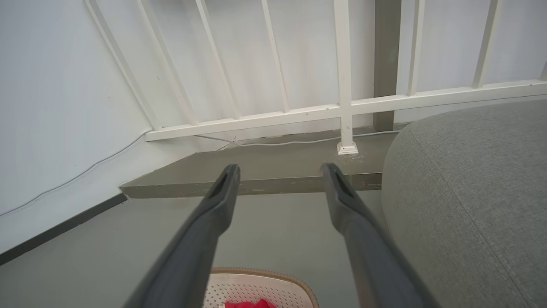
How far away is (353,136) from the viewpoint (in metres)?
0.88

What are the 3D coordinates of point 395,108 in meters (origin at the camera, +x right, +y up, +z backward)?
(0.393, 0.145, -0.674)

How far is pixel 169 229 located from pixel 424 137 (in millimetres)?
811

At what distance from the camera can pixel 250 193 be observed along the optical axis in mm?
810

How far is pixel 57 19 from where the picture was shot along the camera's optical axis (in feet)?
2.10

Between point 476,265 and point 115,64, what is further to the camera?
point 115,64

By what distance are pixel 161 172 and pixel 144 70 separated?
0.45 meters

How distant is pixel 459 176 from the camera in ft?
0.88

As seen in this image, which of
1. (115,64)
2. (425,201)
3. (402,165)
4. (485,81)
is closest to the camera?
(425,201)

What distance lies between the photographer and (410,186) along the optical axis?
13.31 inches

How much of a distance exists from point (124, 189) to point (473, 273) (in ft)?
3.80

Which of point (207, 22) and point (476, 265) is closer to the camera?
point (476, 265)

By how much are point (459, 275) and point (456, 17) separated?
0.85 meters

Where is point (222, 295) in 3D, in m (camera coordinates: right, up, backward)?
(-0.114, -0.318, -0.463)

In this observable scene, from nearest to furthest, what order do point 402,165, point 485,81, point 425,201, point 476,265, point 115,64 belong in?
1. point 476,265
2. point 425,201
3. point 402,165
4. point 485,81
5. point 115,64

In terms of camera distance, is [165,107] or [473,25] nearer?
[473,25]

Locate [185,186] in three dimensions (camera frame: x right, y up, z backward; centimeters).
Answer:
(-36.3, -13.8, -86.2)

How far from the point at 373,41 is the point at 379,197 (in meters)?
0.60

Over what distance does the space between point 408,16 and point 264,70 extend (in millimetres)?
563

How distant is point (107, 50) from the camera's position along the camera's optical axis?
74.7 cm

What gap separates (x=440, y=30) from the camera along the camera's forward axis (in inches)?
27.75

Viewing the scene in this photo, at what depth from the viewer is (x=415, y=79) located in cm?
62.3

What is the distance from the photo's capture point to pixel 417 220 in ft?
1.00
